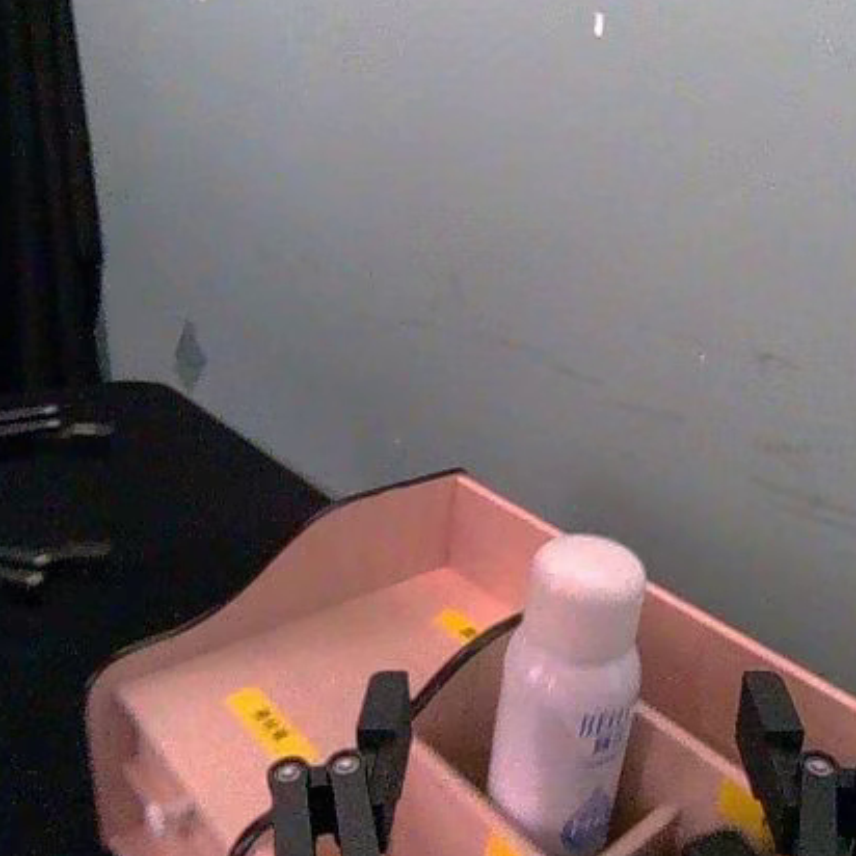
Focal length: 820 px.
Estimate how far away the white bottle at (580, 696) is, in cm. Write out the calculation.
Actual size: about 4.3 cm
Opposite edges: (502, 684), (637, 705)
Apparent size = sqrt((637 - 502)^2 + (705 - 684)^2) = 137 px
Depth = focal length * actual size / apparent size = 820 * 4.3 / 137 = 25.7 cm
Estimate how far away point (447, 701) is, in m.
0.305
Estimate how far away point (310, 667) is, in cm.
35.6
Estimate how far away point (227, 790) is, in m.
0.289
